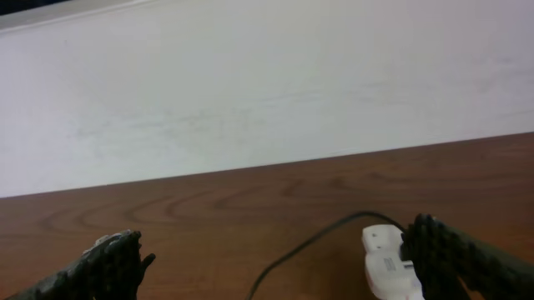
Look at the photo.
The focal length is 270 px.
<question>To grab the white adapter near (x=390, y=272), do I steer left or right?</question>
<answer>Right.</answer>
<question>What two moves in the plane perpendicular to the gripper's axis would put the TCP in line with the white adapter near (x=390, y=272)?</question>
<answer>14.5 centimeters to the right, then 18.8 centimeters down.</answer>
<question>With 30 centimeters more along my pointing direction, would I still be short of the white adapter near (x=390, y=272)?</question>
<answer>No.</answer>
